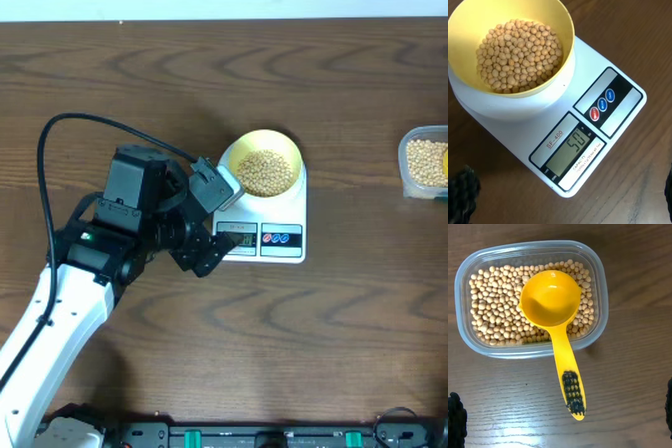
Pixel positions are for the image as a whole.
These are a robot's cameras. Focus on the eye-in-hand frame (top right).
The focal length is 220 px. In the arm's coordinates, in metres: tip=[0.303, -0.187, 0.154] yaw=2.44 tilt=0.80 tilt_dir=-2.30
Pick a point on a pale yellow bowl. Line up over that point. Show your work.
Pale yellow bowl: at (466, 22)
Going straight down, the gripper lands at: (570, 180)
Error right in the picture ≈ -0.106 m
Error up in the picture ≈ 0.147 m
Picture right, in the arm's axes = (cos(yaw), sin(yaw)) = (cos(2.44), sin(2.44)) = (-0.764, 0.645)
Picture up, in the arm's axes = (-sin(yaw), cos(yaw)) = (-0.645, -0.764)
Move = error right × picture right + error up × picture up = -0.106 × (-0.764, 0.645) + 0.147 × (-0.645, -0.764) = (-0.014, -0.181) m
Target = tip + move = (0.303, -0.187) + (-0.014, -0.181) = (0.289, -0.368) m
Distance to move = √((-0.014)² + (-0.181)²) = 0.182 m
Lined up to begin with (within 0.02 m)? 0.182 ≥ 0.02, so no
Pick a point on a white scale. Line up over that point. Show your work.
White scale: at (597, 63)
Going straight down, the gripper lands at: (570, 180)
Error right in the picture ≈ 0.030 m
Error up in the picture ≈ 0.132 m
Picture right, in the arm's axes = (cos(yaw), sin(yaw)) = (cos(2.44), sin(2.44)) = (-0.764, 0.645)
Picture up, in the arm's axes = (-sin(yaw), cos(yaw)) = (-0.645, -0.764)
Move = error right × picture right + error up × picture up = 0.030 × (-0.764, 0.645) + 0.132 × (-0.645, -0.764) = (-0.108, -0.081) m
Target = tip + move = (0.303, -0.187) + (-0.108, -0.081) = (0.195, -0.268) m
Distance to move = √((-0.108)² + (-0.081)²) = 0.135 m
Lined up to begin with (within 0.02 m)? 0.135 ≥ 0.02, so no
